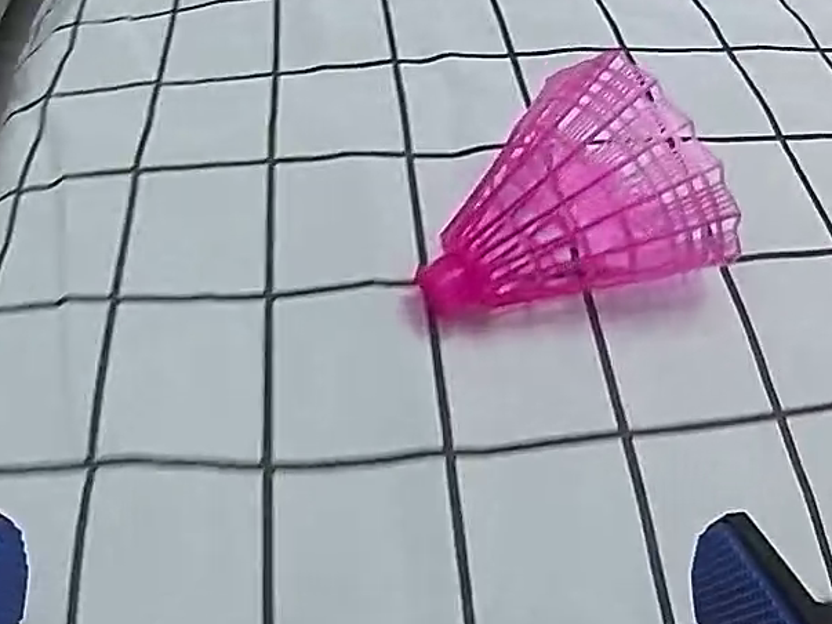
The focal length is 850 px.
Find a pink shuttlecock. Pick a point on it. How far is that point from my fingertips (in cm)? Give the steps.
Where the fingertips would meet: pixel (356, 507), depth: about 13.1 cm
Pink shuttlecock: pixel (589, 202), depth: about 18.7 cm
Forward = object depth - fingertip depth = 18.7 - 13.1 = 5.6 cm
Right of the fingertips: about 5.3 cm
Down from the fingertips: about -5.4 cm
Straight-line distance = sqrt(forward^2 + right^2 + down^2) = sqrt(5.6^2 + 5.3^2 + (-5.4)^2) = 9.4 cm
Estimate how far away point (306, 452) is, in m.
0.174
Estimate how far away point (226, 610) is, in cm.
15.2
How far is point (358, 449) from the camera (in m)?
0.174
